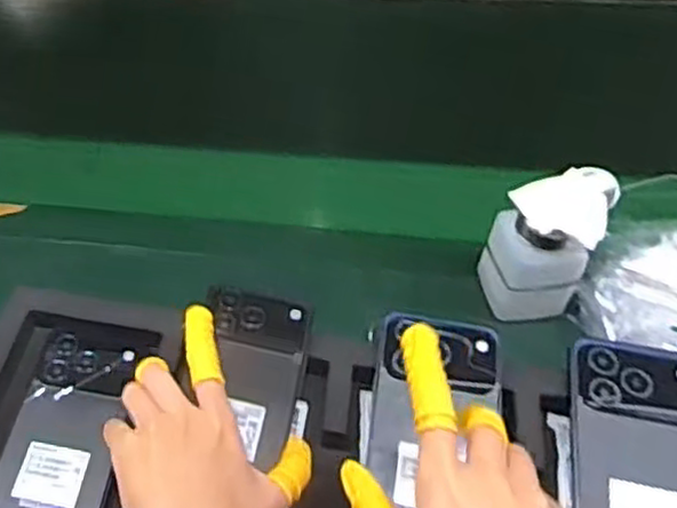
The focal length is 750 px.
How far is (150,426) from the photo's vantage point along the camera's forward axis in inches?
16.60

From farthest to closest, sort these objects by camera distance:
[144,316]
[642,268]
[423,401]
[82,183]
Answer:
[82,183] → [642,268] → [144,316] → [423,401]

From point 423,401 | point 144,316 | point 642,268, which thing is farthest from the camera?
point 642,268

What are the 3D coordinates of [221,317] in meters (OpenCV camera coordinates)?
(-0.081, 0.043, 0.512)

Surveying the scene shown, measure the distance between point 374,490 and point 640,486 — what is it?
17.9 centimetres

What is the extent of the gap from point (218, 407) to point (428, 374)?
11.9 cm

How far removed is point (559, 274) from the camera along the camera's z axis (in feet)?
1.907

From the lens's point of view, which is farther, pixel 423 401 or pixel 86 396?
pixel 86 396

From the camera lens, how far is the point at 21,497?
0.450 meters

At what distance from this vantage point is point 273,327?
1.694ft

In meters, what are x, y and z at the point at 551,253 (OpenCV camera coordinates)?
(0.142, -0.003, 0.569)

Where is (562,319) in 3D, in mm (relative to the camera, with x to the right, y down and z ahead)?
(160, 46, 620)

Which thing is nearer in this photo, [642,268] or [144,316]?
[144,316]

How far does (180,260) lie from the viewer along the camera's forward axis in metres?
0.656

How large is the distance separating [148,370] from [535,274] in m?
0.287

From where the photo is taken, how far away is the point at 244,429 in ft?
1.546

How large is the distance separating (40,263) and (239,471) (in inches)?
12.15

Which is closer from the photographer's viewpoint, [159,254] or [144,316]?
[144,316]

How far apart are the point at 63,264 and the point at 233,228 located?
0.509 feet

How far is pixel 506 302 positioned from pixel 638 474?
6.37 inches

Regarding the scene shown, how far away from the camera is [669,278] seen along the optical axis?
0.635 m

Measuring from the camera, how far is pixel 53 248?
633 mm

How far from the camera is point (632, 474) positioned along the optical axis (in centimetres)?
49.2
